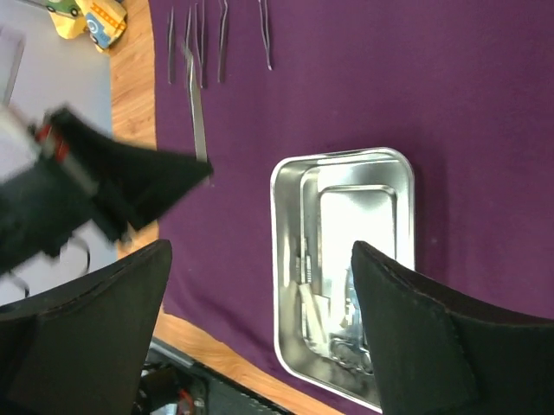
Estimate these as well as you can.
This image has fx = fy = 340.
distance from the surface at (288,171) to the surface at (132,335) is roughly 29.0 cm
The vector from the surface at (225,218) to the surface at (187,131) has a length of 16.9 cm.
From where the picture was taken, the surface at (15,325) is about 6.1 cm away.
Looking through the camera, the surface at (225,218) is about 50.5 cm away.
The distance of the surface at (15,325) from the surface at (27,313) is about 0.9 cm.
